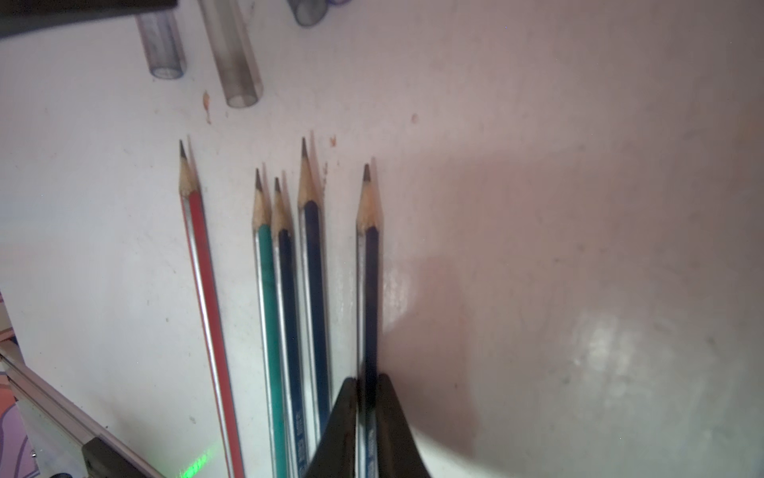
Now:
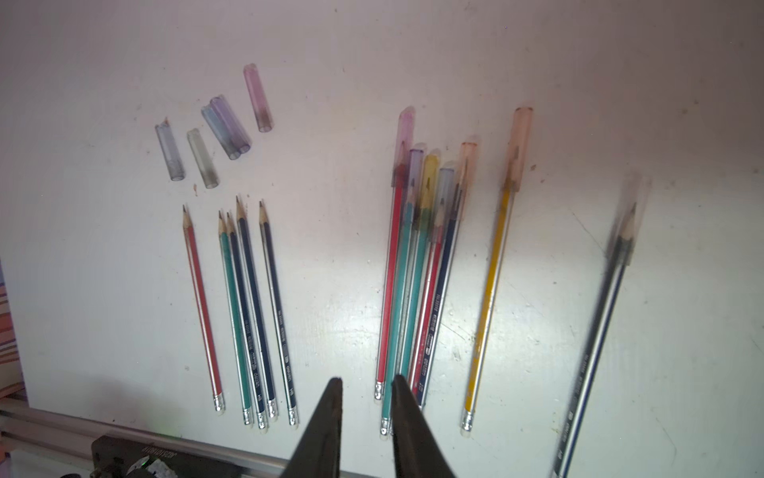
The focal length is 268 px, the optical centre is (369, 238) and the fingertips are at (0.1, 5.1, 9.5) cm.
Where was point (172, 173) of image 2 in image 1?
[153, 57]
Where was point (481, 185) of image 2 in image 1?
out of view
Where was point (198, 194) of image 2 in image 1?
[213, 119]
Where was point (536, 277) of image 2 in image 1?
out of view
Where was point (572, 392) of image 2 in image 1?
out of view
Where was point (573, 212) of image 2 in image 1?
out of view
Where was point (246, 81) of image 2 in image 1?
out of view
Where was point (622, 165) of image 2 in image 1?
out of view
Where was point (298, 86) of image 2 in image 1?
out of view
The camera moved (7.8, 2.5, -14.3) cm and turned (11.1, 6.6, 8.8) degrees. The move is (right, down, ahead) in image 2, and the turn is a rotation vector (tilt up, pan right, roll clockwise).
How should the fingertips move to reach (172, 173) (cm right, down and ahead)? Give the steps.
Match in image 1: (153, 57)
Lens distortion: small
Without the rotation = (153, 57) rotated by (-11.1, -6.6, -8.8) degrees = (99, 146)
Parallax in x = 99 - 172 = -73 px
Pixels from centre = 99 - 369 = -270 px
Depth = (focal length · move right - pixels from centre · move ahead) / parallax = (268 · 7.8 - (-270) · (-14.3)) / (-73) = (2090.4 - 3861) / (-73) = -1770.6 / (-73) = 24.3 cm
Right of the camera ≈ -18.0 cm
Down from the camera ≈ -5.5 cm
From the fingertips = (right, down, depth) - fingertips = (-18.0, -5.5, 24.3) - (0.1, 5.1, 9.5) = (-18.1, -10.6, 14.8) cm
Between the fingers? no
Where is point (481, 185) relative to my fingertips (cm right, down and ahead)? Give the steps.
Match in image 1: out of view, so can't triangulate
Depth by eye ≈ 18.0 cm
Right of the camera ≈ 7.5 cm
Down from the camera ≈ -3.3 cm
From the fingertips = (right, down, depth) - fingertips = (7.5, -3.3, 18.0) - (0.1, 5.1, 9.5) = (7.4, -8.4, 8.5) cm
Between the fingers? no
